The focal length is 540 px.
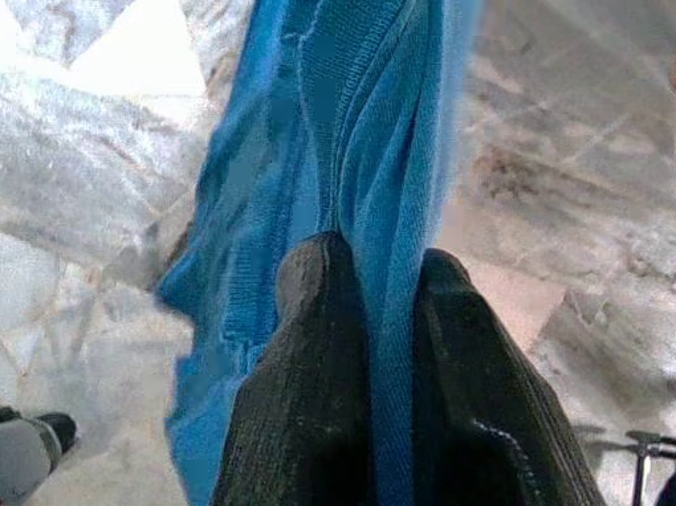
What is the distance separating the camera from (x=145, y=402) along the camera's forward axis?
0.81 meters

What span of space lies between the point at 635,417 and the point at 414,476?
1.34 metres

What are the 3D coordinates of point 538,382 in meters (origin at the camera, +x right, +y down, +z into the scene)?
(0.024, 0.015, 0.063)

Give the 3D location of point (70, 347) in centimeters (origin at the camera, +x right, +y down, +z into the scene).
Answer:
(-40.0, 14.2, 79.9)

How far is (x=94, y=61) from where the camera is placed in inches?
36.51

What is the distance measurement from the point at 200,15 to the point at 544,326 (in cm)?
93.8

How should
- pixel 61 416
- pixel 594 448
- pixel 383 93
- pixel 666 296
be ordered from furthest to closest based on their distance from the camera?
pixel 666 296 > pixel 594 448 > pixel 61 416 > pixel 383 93

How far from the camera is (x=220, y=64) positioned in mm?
1014

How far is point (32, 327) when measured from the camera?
790 millimetres

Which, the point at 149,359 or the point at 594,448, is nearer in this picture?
the point at 149,359

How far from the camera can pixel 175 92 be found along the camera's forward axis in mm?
966

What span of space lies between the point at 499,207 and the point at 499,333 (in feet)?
3.85

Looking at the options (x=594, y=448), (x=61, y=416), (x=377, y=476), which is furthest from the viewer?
(x=594, y=448)

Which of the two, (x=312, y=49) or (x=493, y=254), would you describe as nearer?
(x=312, y=49)

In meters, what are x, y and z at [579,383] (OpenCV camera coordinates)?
(0.519, 0.281, 1.149)

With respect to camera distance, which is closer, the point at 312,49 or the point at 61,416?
the point at 312,49

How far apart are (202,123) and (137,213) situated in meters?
0.21

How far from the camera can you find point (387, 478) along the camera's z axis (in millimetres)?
66

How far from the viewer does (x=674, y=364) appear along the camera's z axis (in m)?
1.28

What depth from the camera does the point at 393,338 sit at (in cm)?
7.1

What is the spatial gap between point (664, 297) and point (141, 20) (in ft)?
4.36

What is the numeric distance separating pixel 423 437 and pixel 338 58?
0.07 metres

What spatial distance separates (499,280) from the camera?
113.2cm
